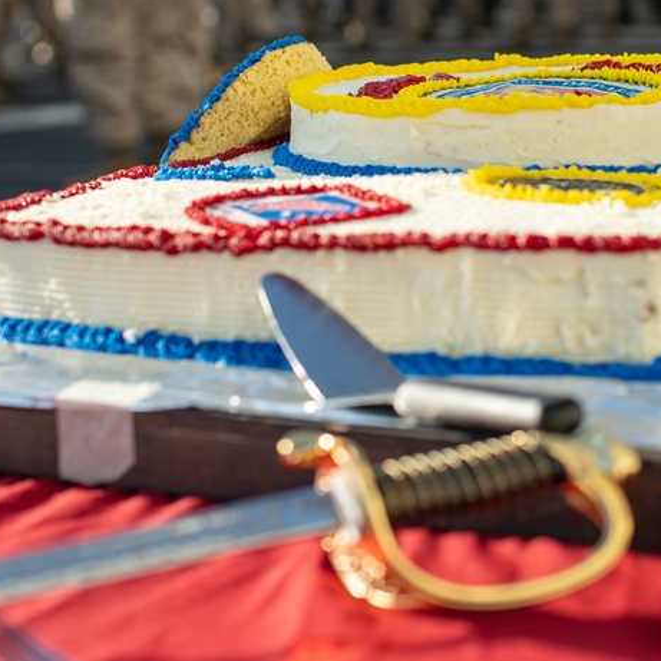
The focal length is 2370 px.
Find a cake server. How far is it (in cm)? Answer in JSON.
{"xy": [380, 379], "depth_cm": 121.2}
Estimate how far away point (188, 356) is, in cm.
130.6
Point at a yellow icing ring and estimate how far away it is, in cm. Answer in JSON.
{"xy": [511, 102], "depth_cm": 152.8}
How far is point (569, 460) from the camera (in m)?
1.078
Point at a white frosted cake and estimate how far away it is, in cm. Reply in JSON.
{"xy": [479, 214], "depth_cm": 133.8}
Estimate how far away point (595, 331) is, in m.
1.250
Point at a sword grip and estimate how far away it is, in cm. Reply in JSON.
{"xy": [458, 491], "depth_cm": 106.2}
